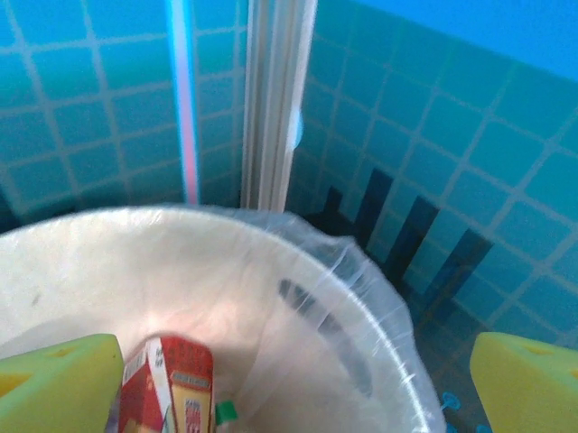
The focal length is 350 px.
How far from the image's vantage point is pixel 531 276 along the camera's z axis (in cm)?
22.7

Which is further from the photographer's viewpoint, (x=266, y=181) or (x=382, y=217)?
(x=266, y=181)

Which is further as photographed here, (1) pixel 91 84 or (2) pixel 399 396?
(1) pixel 91 84

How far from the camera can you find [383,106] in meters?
0.261

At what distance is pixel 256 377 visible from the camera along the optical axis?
284 mm

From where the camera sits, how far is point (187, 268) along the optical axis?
0.246m

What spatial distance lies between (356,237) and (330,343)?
0.469ft

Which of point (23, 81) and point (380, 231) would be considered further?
point (380, 231)

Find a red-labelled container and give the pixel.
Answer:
[172,383]

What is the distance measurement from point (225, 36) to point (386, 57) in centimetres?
12.6

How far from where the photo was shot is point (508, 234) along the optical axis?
22.8 cm

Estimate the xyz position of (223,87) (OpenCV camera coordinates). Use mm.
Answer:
(-57, -114, 303)

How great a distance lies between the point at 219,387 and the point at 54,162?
23.0cm

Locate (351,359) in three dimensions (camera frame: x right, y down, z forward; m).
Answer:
(0.035, 0.079, 0.200)

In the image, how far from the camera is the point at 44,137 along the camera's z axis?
0.236 metres

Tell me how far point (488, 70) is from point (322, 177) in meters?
0.169

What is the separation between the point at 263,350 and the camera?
10.56 inches

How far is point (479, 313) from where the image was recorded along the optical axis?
0.268 meters
